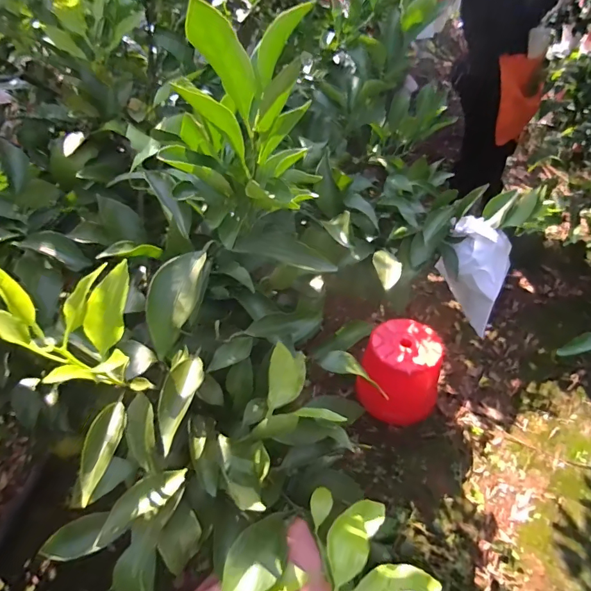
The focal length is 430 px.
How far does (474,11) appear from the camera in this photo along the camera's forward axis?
149.5cm

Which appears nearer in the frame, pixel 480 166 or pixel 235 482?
pixel 235 482

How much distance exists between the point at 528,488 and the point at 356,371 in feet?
3.982

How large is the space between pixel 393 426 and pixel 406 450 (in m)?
0.112

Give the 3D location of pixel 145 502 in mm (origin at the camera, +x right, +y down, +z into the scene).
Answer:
(-103, 142, 309)

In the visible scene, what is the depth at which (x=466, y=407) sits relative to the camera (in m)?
1.546

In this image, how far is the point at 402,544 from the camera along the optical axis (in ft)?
3.935

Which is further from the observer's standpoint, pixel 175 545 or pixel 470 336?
pixel 470 336

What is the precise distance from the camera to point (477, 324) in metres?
0.577

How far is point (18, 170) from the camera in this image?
17.81 inches

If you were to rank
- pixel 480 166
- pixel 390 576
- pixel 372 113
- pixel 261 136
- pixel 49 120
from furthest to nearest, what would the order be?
pixel 480 166 > pixel 372 113 > pixel 49 120 > pixel 390 576 > pixel 261 136

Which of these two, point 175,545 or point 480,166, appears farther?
point 480,166

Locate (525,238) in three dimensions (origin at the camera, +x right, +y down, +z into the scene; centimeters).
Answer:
(116.2, -28.7, 213.2)

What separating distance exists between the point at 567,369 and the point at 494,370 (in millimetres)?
243

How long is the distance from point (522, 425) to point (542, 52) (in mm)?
1337

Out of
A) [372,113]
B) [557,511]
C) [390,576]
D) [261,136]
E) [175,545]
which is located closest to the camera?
[261,136]

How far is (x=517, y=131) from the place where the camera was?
1.806m

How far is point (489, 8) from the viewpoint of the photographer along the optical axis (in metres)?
1.470

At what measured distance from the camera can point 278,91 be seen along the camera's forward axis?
237mm

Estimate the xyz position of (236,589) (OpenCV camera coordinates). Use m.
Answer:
(-0.038, 0.189, 0.288)

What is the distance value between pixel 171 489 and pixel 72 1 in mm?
450

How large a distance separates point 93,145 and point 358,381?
1289mm

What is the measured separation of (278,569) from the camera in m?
0.299
